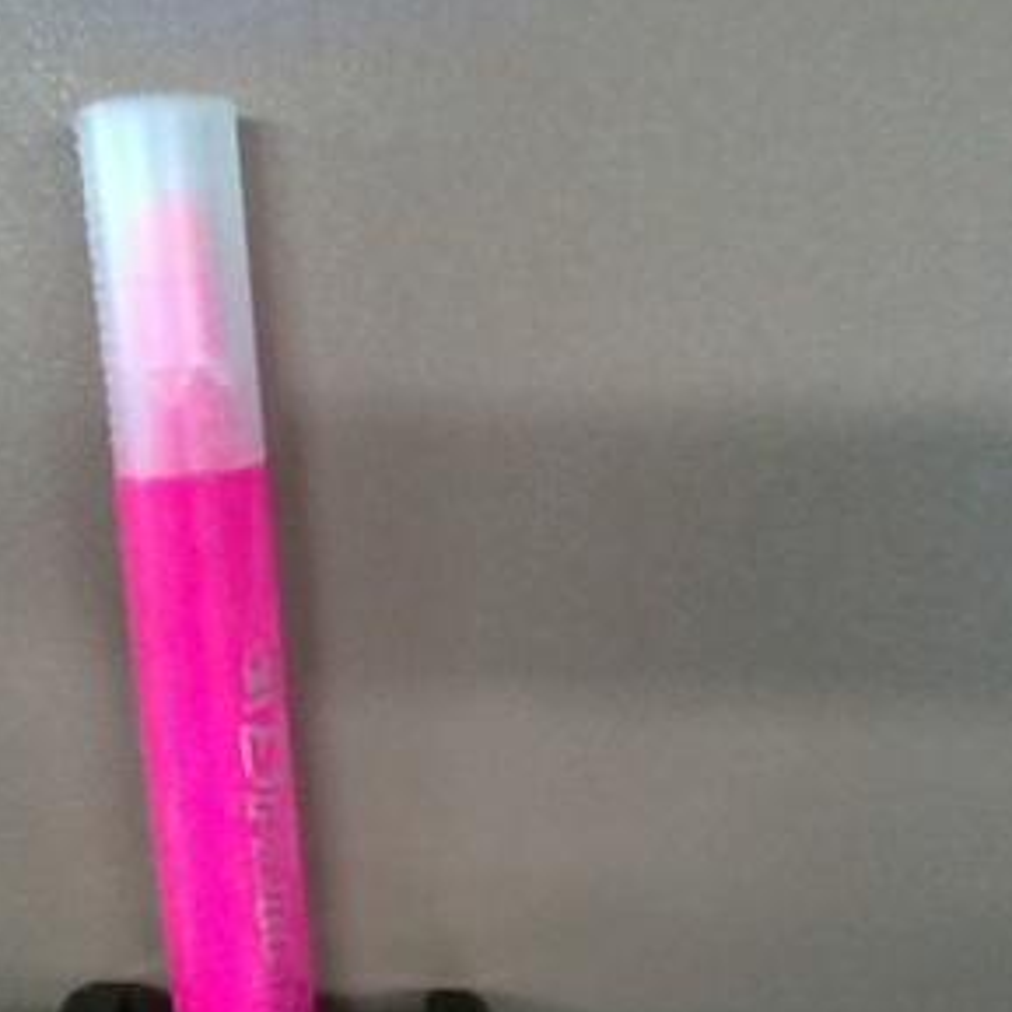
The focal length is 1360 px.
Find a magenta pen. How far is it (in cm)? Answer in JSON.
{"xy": [218, 859], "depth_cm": 13.9}
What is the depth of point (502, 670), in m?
0.15
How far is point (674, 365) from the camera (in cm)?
13.8
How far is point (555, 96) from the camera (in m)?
0.13
